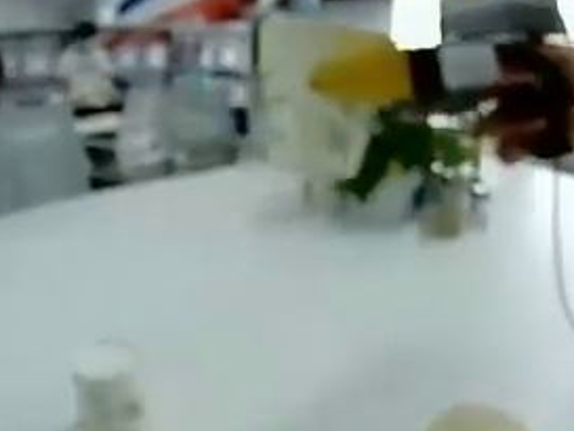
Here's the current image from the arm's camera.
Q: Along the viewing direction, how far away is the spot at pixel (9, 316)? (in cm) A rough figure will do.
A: Approximately 50 cm.
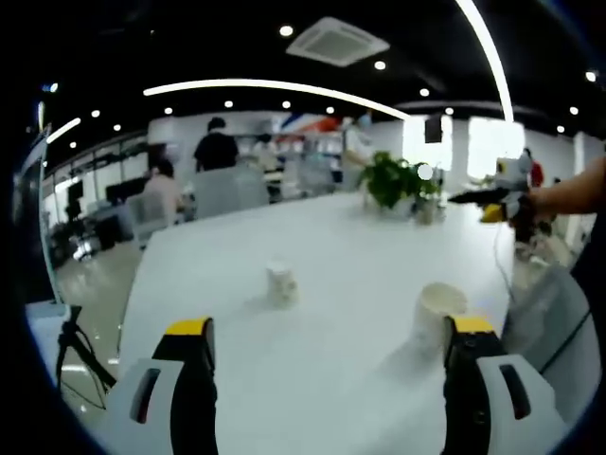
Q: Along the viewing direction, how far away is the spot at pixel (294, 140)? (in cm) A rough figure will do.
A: Approximately 511 cm.
